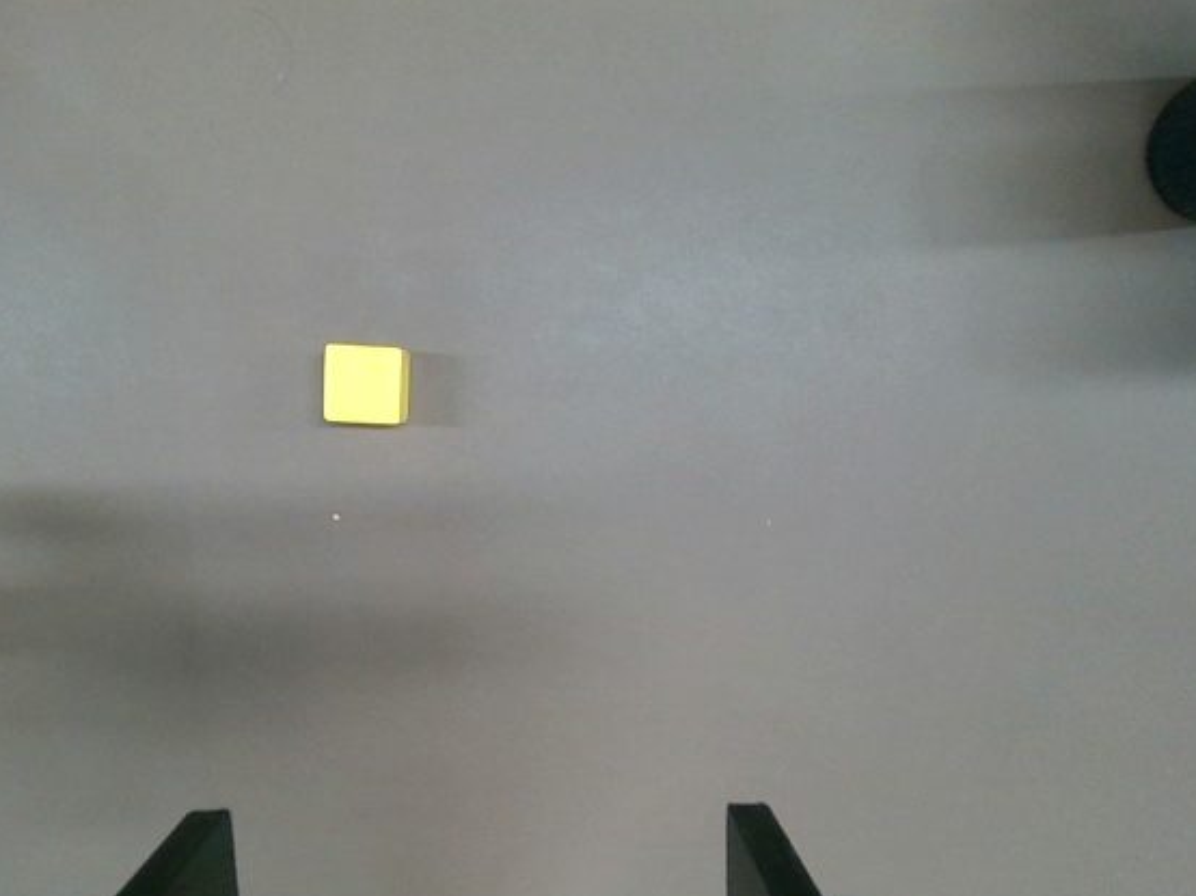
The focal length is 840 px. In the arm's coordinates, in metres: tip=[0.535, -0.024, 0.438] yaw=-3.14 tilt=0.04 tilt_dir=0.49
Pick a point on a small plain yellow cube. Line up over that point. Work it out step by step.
Small plain yellow cube: at (365, 374)
Going straight down, the gripper lands at: (539, 516)
Error right in the picture ≈ -0.110 m
Error up in the picture ≈ 0.101 m
Picture right, in the arm's axes = (cos(yaw), sin(yaw)) = (cos(-3.14), sin(-3.14)) = (-1.000, -0.002)
Picture up, in the arm's axes = (-sin(yaw), cos(yaw)) = (0.002, -1.000)
Move = error right × picture right + error up × picture up = -0.110 × (-1.000, -0.002) + 0.101 × (0.002, -1.000) = (0.110, -0.101) m
Goal = tip + move = (0.535, -0.024) + (0.110, -0.101) = (0.645, -0.125) m
Length of the move = √(0.110² + (-0.101)²) = 0.149 m
Lined up before the move (within 0.02 m)? 0.149 ≥ 0.02, so no
